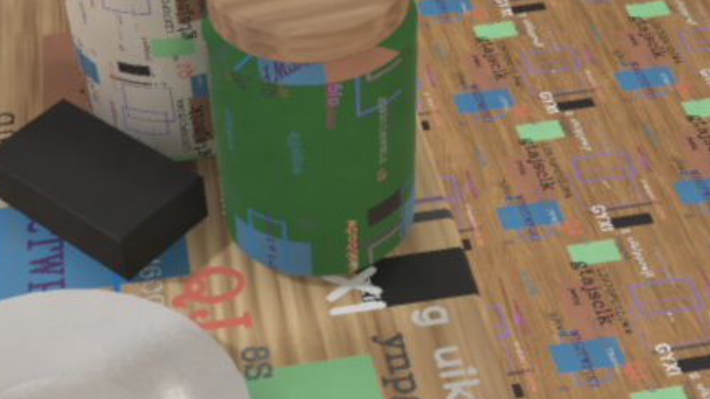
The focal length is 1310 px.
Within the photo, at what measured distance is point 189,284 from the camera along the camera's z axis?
49.9 centimetres

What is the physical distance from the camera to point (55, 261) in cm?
50.9

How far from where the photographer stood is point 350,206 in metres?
0.471

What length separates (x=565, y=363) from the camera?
5.360 feet

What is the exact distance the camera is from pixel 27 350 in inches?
18.28

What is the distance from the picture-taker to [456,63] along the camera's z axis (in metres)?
2.067

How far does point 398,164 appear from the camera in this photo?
1.558 ft

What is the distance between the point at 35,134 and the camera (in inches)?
20.84
